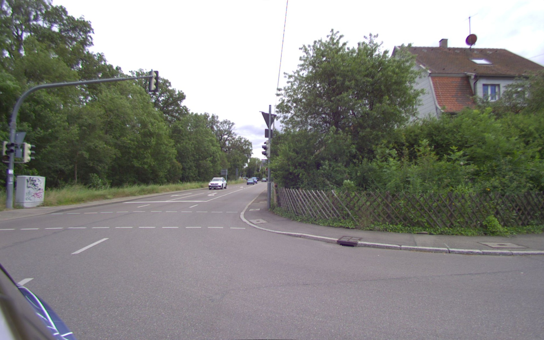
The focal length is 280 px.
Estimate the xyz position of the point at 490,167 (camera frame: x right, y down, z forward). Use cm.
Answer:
(716, -4, 909)

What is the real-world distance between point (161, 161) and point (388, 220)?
34569 mm

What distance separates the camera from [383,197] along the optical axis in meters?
8.45

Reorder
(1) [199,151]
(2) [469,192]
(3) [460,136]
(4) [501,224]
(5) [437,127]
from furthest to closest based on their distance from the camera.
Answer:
1. (1) [199,151]
2. (5) [437,127]
3. (3) [460,136]
4. (2) [469,192]
5. (4) [501,224]

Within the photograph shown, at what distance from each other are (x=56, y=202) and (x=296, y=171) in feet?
43.0

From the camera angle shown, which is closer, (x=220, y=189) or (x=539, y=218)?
(x=539, y=218)

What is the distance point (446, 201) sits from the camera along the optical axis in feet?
24.6

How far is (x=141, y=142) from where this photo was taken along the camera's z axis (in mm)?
38853

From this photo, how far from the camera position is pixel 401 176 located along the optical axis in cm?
896

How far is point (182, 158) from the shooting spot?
5116 cm

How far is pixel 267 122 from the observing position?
1341 centimetres

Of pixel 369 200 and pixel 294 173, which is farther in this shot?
pixel 294 173

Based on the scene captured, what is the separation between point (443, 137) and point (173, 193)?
24.0m

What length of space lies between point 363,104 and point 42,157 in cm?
2012

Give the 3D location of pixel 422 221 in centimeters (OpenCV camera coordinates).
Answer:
(419, 137, 767)

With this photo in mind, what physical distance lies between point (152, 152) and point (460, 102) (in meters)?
31.7

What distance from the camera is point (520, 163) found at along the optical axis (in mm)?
8618

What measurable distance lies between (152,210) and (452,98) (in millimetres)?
19436

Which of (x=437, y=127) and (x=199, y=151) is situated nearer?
(x=437, y=127)

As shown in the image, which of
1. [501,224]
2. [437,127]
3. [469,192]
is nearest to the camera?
[501,224]

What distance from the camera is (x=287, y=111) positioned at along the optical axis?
482 inches

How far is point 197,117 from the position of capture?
2119 inches

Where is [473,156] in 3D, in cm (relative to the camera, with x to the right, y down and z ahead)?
(778, -45, 1070)
